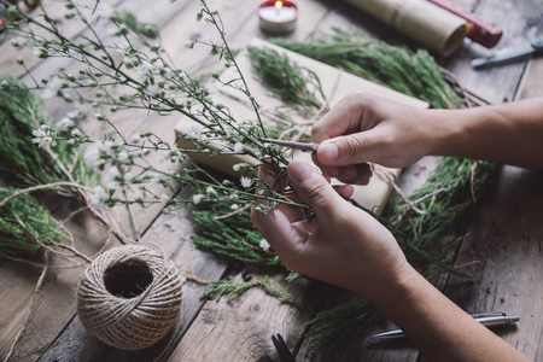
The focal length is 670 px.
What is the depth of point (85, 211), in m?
0.646
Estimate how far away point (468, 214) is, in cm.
65.8
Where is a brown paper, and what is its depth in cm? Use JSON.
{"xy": [269, 101], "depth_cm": 70.0}
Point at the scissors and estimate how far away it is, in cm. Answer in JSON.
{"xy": [293, 145], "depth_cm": 55.5}
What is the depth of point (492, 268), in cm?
63.2
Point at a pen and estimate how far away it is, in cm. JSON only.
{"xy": [478, 317], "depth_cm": 59.3}
